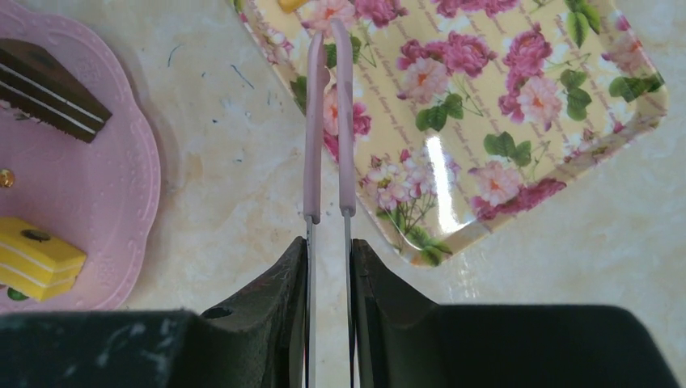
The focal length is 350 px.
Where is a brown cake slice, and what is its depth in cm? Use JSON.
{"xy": [41, 89], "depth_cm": 23.2}
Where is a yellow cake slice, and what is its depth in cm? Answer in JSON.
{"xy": [41, 260], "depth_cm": 24.2}
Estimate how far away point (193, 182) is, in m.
0.264
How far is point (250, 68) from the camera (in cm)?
25.8
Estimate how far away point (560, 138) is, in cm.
24.9
